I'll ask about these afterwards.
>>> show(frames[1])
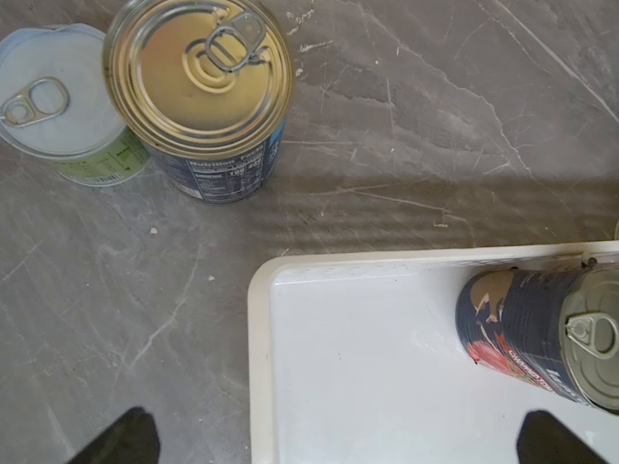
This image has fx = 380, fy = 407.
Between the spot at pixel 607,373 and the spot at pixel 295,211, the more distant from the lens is the spot at pixel 295,211.
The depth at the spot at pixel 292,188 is 29.3 centimeters.
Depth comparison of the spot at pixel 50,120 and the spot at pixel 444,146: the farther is the spot at pixel 444,146.
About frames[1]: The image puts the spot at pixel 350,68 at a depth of 31.3 centimeters.
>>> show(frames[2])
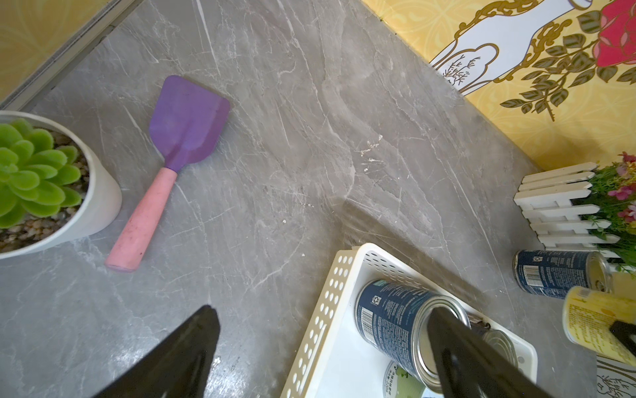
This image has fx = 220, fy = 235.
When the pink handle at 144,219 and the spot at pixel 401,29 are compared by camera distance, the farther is the spot at pixel 401,29.
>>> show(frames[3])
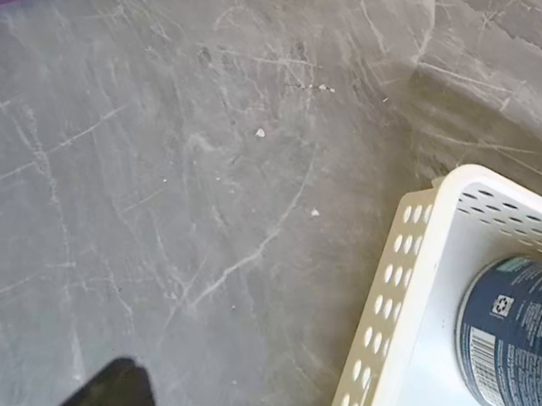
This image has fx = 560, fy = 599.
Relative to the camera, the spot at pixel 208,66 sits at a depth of 30.3 centimeters.
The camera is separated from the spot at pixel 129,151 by 29.7 centimeters.
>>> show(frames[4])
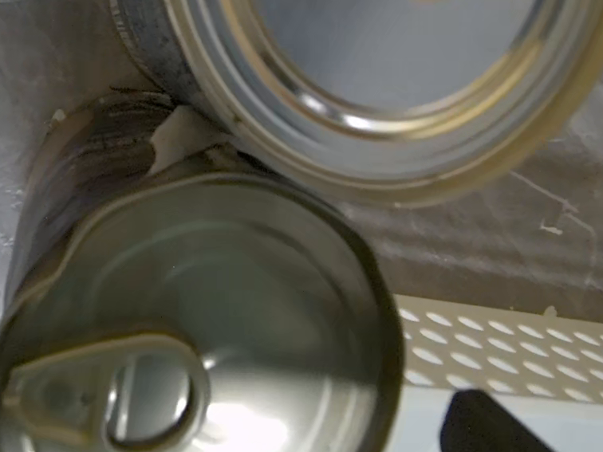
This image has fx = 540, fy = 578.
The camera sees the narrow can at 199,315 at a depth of 9.1 centimeters.
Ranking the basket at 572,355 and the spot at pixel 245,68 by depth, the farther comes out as the basket at 572,355.
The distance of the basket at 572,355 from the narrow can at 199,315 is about 17.3 centimeters.
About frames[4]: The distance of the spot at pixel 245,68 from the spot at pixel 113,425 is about 5.9 centimeters.
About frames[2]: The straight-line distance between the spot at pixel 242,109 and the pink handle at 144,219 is 17.0 centimeters.
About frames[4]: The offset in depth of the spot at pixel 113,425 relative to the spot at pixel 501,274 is -18.0 centimeters.
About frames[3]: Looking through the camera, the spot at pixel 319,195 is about 31.3 centimeters away.
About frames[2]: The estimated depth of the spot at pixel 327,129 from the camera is 35.4 centimeters.
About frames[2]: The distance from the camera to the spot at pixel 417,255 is 38.1 centimeters.
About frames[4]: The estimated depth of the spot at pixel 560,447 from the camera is 31.6 centimeters.
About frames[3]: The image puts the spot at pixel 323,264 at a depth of 31.4 centimeters.
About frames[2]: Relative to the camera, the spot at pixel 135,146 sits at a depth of 25.0 centimeters.
